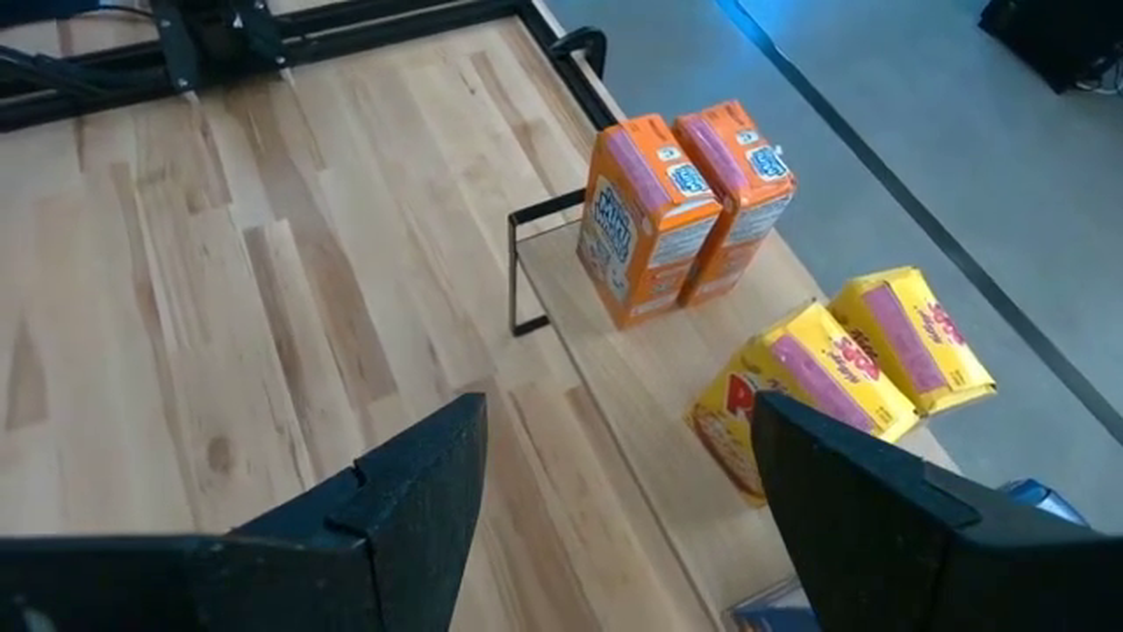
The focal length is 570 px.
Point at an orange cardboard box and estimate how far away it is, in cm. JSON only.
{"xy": [653, 208], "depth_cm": 29.4}
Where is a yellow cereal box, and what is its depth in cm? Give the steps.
Location: (886, 308)
Edge pixels: (864, 276), (953, 406)
Span in pixels = √((953 − 864)² + (406 − 276)²) = 158 px
True span ≈ 7.2 cm
Depth = focal length × true span / span in pixels = 570 × 7.2 / 158 = 26.0 cm
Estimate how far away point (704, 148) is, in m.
0.320
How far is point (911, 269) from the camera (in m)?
0.285
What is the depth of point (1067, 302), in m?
1.706
